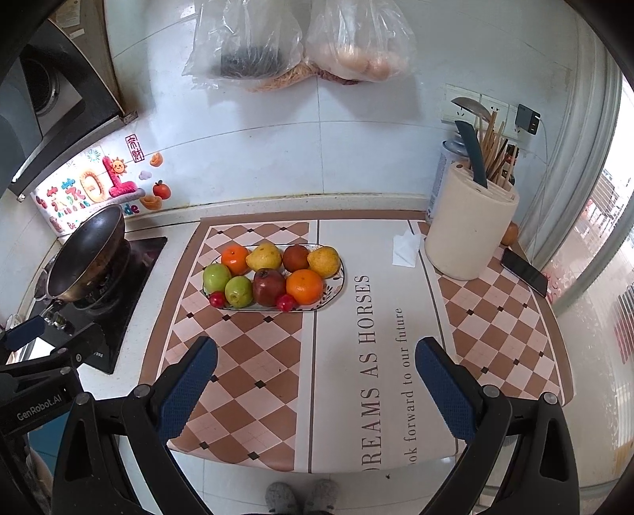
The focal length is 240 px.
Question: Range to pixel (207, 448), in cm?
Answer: Looks like 28.5 cm.

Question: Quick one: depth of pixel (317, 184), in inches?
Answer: 22.7 in or so.

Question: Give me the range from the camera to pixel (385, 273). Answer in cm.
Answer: Maybe 48.6 cm.

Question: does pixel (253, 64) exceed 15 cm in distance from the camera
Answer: yes

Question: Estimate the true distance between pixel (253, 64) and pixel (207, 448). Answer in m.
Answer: Roughly 0.606 m in a straight line.

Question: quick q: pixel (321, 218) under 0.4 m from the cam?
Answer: no

